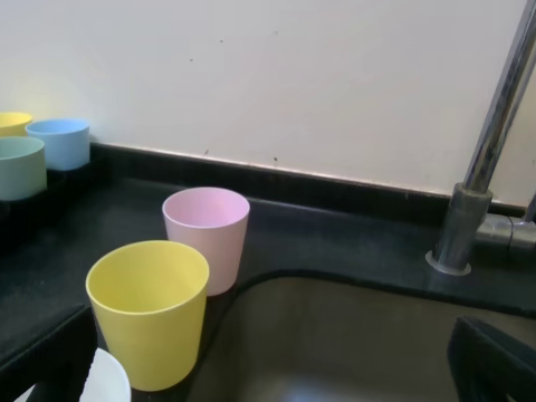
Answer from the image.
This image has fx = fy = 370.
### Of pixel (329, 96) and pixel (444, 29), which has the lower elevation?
pixel (329, 96)

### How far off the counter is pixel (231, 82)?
15.2 cm

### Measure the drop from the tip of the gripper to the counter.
16.4 cm

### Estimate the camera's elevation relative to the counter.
23.6 cm

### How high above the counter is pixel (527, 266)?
0.0 cm

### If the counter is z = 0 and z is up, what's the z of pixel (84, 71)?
14.3 cm

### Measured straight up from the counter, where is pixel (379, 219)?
0.0 cm

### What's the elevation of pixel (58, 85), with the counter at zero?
11.9 cm

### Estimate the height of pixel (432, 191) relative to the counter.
4.4 cm

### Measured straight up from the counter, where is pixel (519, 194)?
5.8 cm

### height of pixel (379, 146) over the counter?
9.4 cm

